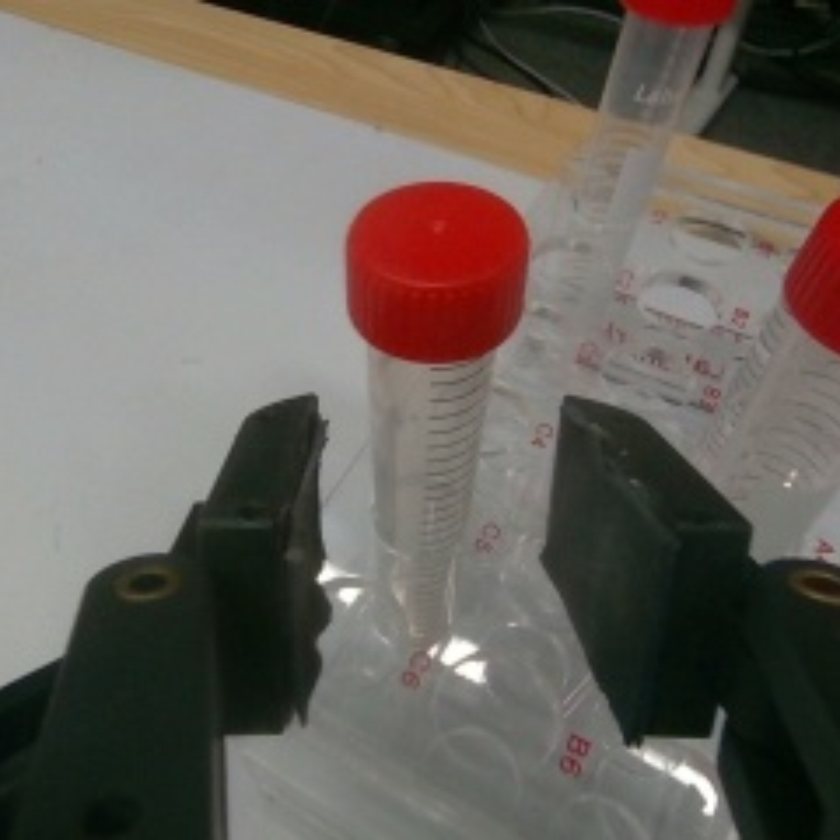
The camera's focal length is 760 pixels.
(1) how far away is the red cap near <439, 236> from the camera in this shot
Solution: 3.3 in
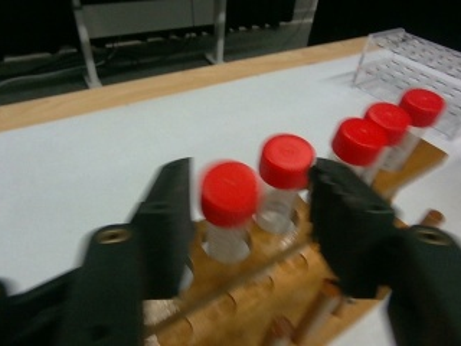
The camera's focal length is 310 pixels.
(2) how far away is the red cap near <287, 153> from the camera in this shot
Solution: 4.6 in
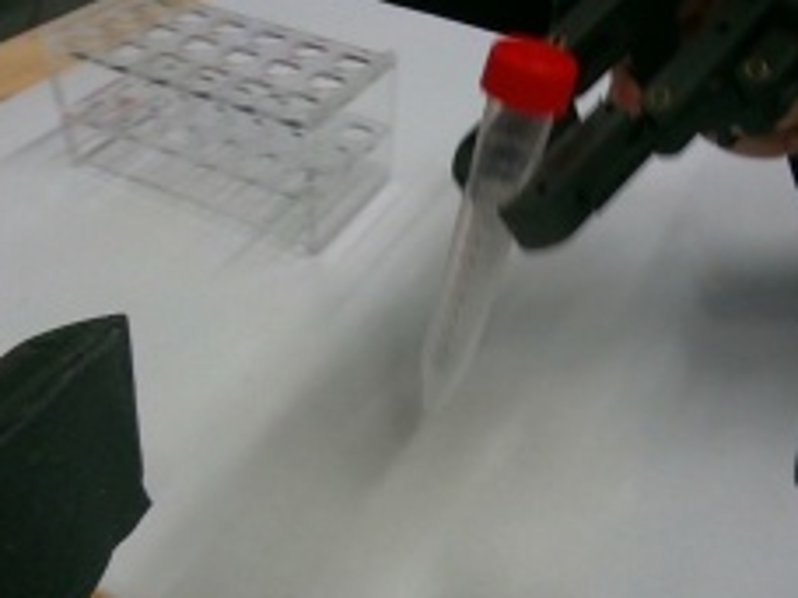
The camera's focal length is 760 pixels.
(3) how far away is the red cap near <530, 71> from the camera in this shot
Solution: 6.7 in
